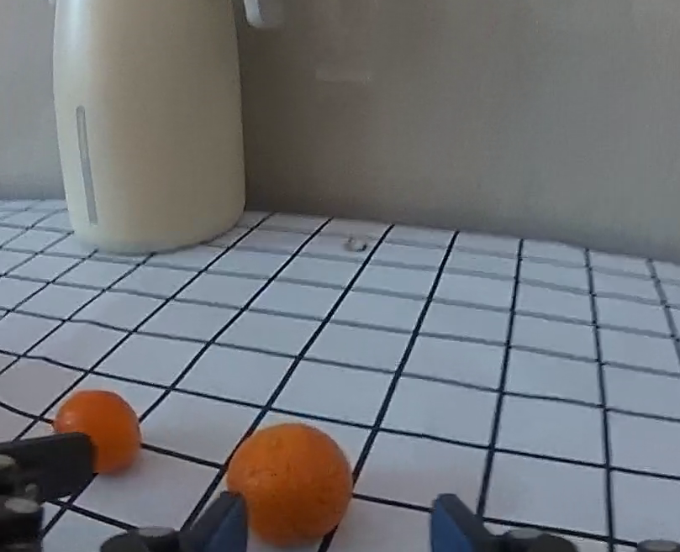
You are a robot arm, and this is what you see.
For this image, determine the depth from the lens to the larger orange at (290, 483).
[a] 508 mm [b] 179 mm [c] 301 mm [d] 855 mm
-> b
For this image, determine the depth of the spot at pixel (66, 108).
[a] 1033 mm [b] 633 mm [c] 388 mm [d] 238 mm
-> c
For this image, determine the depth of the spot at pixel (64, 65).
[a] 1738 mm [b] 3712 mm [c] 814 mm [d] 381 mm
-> d
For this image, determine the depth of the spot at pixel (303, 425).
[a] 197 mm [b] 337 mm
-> a
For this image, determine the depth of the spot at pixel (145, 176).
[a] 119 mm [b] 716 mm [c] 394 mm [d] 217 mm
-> c
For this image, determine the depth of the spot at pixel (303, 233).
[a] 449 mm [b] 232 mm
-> a
